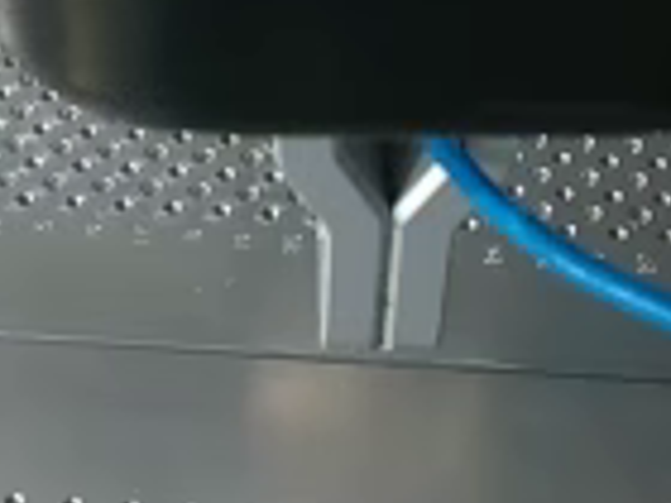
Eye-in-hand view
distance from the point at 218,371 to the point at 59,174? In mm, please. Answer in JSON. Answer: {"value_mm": 119}
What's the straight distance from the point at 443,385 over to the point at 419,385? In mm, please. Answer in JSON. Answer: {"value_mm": 9}
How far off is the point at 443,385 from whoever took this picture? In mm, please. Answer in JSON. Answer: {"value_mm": 536}
